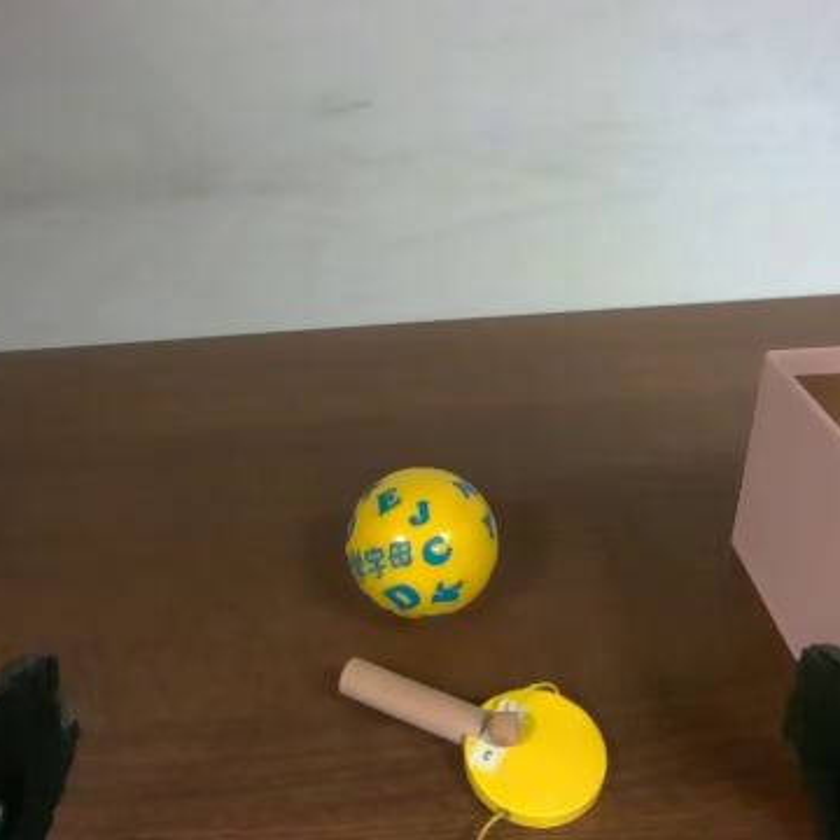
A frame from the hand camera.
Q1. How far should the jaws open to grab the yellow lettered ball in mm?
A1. The yellow lettered ball measures 65 mm across.

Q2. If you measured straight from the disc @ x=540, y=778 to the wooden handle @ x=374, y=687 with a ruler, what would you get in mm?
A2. Measured point to point, the disc @ x=540, y=778 and the wooden handle @ x=374, y=687 are 69 mm apart.

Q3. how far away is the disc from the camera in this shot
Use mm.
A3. The z-distance from the camera to the disc is 256 mm.

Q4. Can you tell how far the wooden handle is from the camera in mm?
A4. The wooden handle has a depth from the camera of 287 mm.

